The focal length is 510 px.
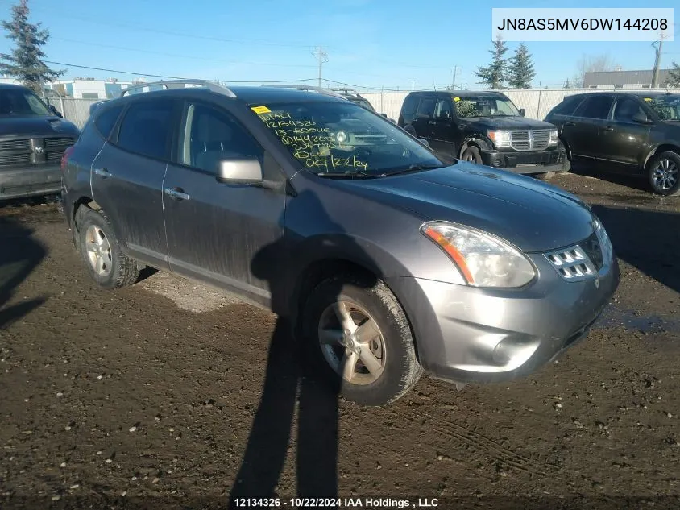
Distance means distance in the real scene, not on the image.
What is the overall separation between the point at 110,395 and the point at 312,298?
54.1 inches

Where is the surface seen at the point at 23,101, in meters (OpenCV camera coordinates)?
(-5.18, -2.52, 8.35)

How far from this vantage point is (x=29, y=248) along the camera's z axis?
600 centimetres

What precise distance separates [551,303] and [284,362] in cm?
179

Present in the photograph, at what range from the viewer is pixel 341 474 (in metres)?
2.45

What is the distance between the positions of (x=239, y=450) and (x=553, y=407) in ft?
5.86

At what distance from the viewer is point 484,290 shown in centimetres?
241

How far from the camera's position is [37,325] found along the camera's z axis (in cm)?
404

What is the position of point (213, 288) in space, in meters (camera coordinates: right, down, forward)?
(-0.91, 0.24, 3.65)

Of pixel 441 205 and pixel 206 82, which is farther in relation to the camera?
pixel 206 82

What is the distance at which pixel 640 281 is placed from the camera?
16.1 feet

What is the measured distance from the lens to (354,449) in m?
2.62

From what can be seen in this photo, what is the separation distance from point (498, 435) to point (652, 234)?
5.01 meters

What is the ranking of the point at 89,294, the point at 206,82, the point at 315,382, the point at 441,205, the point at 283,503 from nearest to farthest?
the point at 283,503
the point at 441,205
the point at 315,382
the point at 206,82
the point at 89,294

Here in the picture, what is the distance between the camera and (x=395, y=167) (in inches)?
136

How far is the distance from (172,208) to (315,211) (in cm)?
132

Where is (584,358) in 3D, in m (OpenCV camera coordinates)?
(1.67, 0.71, 3.49)

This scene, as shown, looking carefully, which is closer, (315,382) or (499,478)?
(499,478)

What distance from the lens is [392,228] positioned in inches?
102

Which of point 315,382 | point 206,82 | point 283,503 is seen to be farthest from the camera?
point 206,82

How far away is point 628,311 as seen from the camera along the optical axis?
426cm

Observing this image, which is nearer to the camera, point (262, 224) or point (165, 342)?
point (262, 224)

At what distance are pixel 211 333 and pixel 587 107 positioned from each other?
9.82m
